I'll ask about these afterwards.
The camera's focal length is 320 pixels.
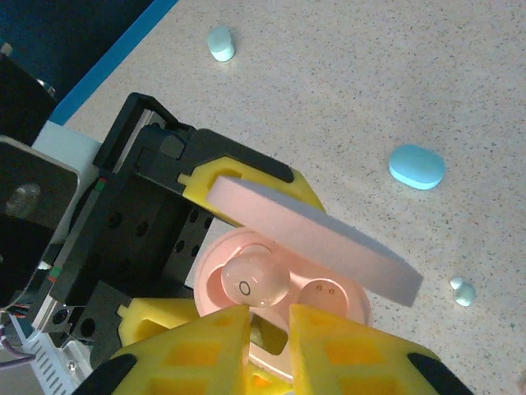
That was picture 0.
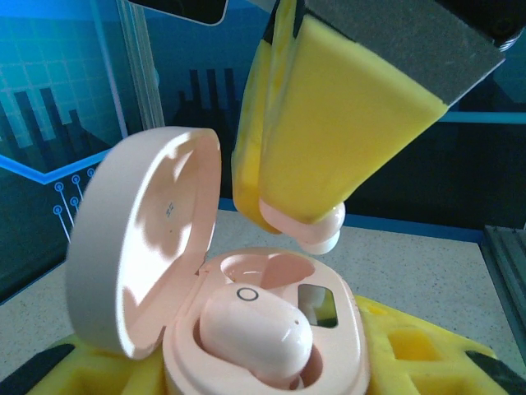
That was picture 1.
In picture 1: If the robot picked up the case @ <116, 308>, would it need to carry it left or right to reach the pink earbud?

right

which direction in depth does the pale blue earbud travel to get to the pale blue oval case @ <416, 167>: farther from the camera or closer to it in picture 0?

closer

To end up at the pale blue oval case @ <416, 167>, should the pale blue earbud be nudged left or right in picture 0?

right

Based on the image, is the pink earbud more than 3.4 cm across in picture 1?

No.

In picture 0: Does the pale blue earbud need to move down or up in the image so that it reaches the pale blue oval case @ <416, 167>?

down

